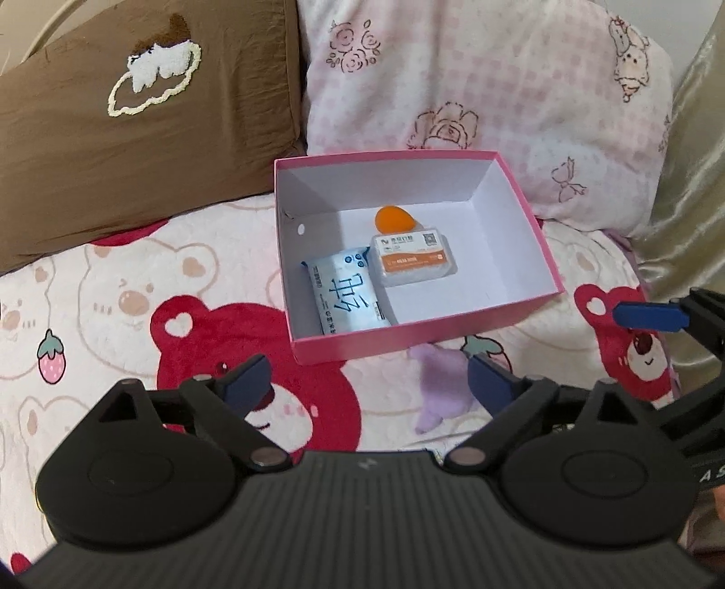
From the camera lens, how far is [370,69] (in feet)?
1.166

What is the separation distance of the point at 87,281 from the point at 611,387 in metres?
0.546

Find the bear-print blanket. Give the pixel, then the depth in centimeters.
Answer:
(113, 290), 36.2 centimeters

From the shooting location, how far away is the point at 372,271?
1.367 feet

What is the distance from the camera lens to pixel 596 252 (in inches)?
19.03

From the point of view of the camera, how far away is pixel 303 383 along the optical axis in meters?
0.349

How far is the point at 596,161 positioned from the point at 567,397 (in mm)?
511

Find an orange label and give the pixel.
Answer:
(413, 261)

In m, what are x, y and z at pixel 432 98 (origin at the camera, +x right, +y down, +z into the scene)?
(0.086, -0.234, 0.388)

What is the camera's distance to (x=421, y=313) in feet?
1.329

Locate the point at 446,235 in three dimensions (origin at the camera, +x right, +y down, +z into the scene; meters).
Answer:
(0.113, -0.061, 0.461)

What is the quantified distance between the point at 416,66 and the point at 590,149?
0.300 m

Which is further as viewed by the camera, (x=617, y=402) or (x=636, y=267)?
(x=636, y=267)

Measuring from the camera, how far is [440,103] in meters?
0.395

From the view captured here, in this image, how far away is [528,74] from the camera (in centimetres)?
35.6

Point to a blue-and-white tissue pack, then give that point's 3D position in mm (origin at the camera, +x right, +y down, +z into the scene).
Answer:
[347,297], at (-20, 20, 378)

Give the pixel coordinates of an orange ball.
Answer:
(393, 219)

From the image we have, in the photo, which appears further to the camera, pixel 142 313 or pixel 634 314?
pixel 142 313

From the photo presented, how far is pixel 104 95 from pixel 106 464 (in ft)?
1.605

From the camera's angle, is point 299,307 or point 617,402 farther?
point 299,307

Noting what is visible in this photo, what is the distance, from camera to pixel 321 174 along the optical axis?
38.1 cm
